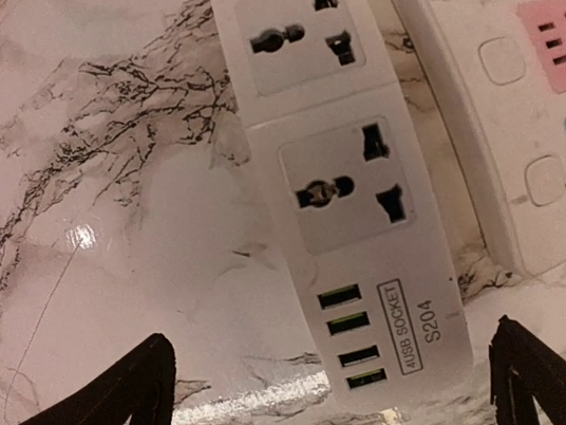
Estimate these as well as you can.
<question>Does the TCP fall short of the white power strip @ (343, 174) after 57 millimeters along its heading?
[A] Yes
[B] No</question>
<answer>[B]</answer>
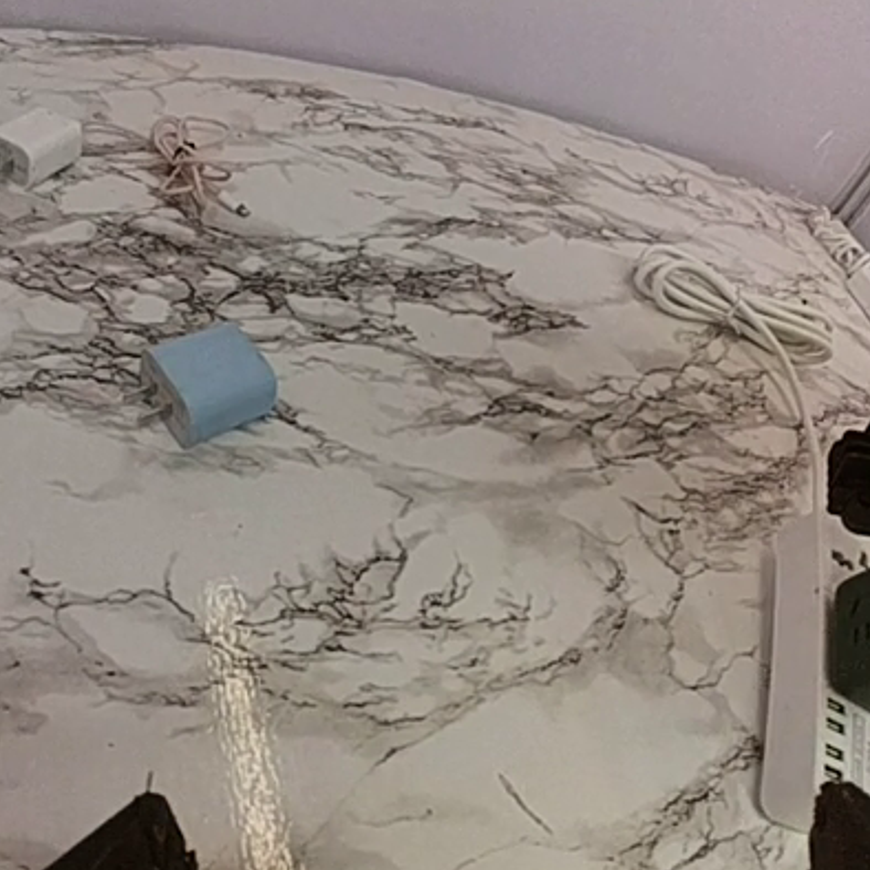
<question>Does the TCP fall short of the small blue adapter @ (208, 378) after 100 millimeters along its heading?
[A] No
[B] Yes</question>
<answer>[B]</answer>
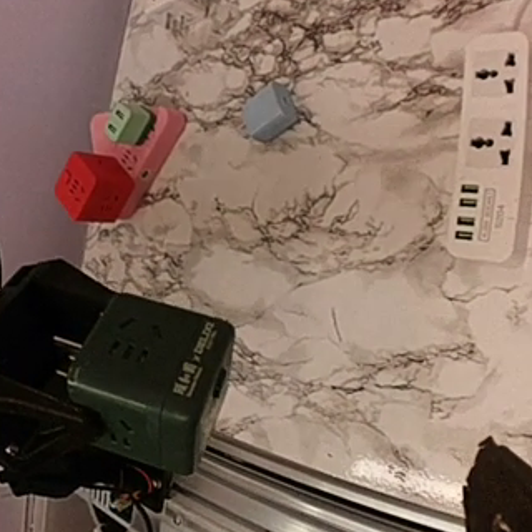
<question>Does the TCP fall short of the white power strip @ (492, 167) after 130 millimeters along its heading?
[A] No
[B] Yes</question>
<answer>[B]</answer>
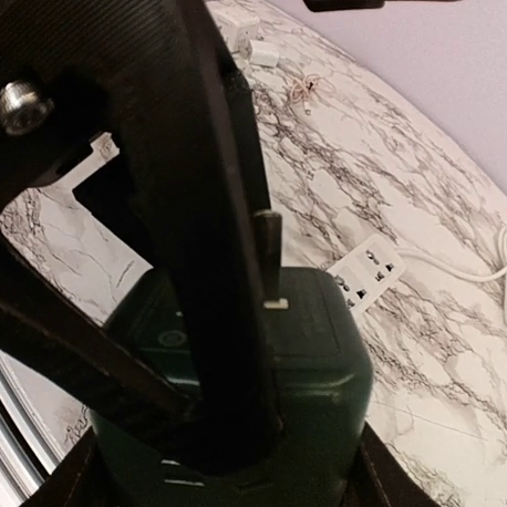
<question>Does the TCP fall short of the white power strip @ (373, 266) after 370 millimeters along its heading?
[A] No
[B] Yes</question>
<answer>[A]</answer>
